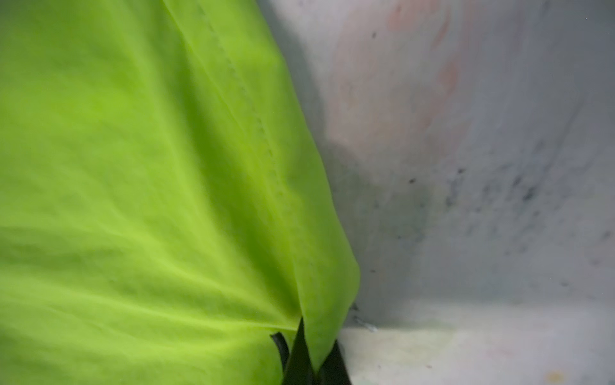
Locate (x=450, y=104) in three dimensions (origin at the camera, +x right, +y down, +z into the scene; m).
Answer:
(0.040, -0.026, 0.063)

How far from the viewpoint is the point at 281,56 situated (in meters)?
0.063

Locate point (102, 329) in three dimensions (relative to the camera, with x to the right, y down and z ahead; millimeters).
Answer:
(-103, 60, 106)

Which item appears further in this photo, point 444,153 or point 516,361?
point 516,361

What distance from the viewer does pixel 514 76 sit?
59 millimetres

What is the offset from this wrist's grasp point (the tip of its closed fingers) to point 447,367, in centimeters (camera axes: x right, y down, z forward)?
(6.2, 2.1, 0.4)

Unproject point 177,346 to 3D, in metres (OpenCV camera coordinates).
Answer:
(-0.065, 0.065, 0.103)

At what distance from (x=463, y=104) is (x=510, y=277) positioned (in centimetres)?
6.2

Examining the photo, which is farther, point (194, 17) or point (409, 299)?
point (409, 299)

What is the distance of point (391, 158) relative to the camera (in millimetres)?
71

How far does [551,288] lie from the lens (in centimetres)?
7.9

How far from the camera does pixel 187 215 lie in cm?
8.0

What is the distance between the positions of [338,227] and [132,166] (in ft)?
0.250

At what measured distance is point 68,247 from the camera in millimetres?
93

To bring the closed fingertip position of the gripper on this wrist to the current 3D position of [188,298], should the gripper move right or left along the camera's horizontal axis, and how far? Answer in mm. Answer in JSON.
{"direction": "left", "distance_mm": 52}

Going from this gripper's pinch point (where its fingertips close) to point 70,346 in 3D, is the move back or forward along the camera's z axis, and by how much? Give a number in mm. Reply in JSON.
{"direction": "forward", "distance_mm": 20}

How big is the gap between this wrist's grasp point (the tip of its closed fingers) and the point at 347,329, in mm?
18

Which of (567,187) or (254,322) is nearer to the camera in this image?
(567,187)

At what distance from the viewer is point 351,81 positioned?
0.211 ft

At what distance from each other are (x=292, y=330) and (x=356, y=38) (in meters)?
0.103

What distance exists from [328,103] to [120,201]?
8.4 centimetres

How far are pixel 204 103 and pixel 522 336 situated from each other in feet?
0.477

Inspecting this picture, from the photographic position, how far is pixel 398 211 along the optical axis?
76 millimetres

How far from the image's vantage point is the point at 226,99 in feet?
0.219

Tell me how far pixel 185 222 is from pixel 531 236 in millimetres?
122
